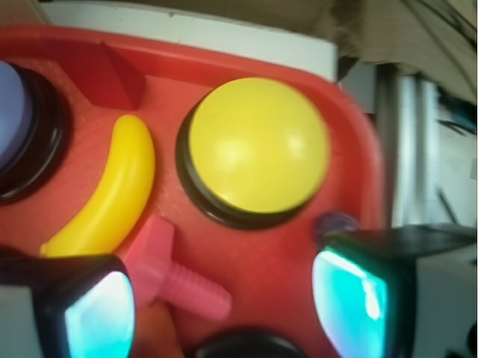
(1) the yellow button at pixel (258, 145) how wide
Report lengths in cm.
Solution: Maybe 7.2 centimetres.
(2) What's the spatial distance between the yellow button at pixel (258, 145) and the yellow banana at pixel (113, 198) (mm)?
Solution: Straight line: 75 millimetres.
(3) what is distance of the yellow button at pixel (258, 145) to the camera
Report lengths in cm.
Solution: Approximately 11.6 centimetres.
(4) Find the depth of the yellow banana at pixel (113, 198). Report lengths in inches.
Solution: Its depth is about 4.7 inches.
